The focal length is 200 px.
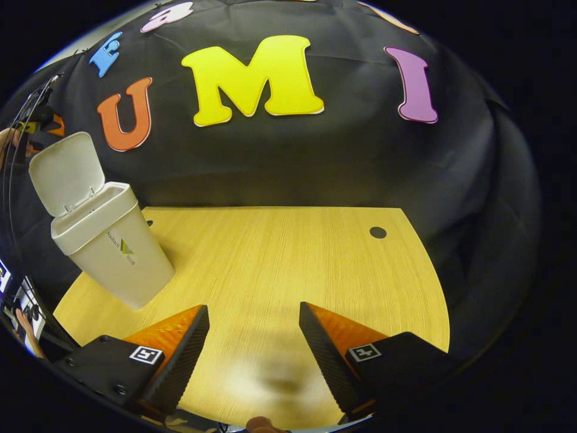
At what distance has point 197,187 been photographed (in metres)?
0.61

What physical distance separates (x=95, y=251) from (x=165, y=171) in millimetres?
436

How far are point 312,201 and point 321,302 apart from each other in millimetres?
374

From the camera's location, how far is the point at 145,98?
386 mm

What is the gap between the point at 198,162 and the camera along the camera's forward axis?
542 mm

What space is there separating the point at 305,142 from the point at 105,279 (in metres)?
0.62

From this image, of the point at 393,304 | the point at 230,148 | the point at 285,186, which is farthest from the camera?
the point at 285,186

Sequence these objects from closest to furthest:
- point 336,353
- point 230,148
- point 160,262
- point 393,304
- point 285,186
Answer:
point 336,353, point 393,304, point 160,262, point 230,148, point 285,186

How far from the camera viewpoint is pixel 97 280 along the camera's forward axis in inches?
8.74

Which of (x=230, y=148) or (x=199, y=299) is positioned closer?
(x=199, y=299)

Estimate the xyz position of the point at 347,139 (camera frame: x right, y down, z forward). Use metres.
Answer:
(0.171, -0.238, 0.476)

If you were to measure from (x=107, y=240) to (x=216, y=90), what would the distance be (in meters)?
0.50

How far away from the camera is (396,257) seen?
1.487 ft

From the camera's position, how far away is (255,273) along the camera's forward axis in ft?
1.42

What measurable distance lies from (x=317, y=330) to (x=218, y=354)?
293 millimetres

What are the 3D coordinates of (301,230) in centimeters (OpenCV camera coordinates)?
(3.9, 4.7, 57.1)

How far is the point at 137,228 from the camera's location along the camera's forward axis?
30.3 centimetres

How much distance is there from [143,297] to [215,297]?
0.19 m

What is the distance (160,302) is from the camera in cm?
34.3

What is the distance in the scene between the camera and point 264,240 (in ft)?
1.76

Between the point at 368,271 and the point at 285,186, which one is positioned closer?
the point at 368,271

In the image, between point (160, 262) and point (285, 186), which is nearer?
point (160, 262)

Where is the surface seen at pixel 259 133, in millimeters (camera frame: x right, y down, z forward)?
(-71, -260, 484)
